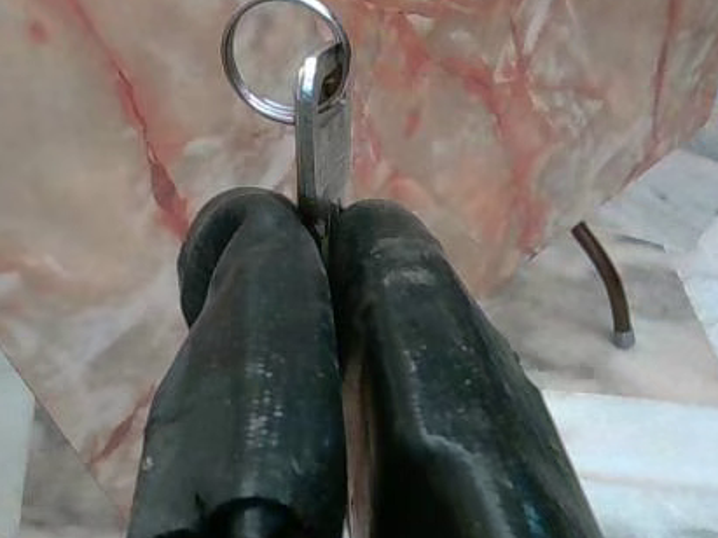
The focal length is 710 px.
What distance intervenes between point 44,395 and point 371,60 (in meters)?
0.33

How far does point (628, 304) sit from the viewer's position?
106.4cm

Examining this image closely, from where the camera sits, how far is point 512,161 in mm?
705

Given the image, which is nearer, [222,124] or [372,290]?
[372,290]

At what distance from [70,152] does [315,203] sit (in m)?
0.34

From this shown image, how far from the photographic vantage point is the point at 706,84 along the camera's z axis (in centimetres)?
91.5

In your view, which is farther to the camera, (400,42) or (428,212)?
(428,212)

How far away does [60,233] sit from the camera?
0.41 m

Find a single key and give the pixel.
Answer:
(320, 140)

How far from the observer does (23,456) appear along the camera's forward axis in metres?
0.95

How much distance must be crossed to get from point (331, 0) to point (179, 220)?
180 mm

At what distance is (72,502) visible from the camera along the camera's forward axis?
0.90m

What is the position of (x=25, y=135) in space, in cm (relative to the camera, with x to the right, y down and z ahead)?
(-18.5, -7.4, 37.1)

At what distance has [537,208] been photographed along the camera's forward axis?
0.78m

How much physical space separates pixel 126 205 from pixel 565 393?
27.70 inches

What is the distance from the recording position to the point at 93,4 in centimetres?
36.2

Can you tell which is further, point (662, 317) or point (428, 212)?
point (662, 317)

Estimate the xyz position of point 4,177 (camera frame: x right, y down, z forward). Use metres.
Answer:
(-0.198, -0.051, 0.375)
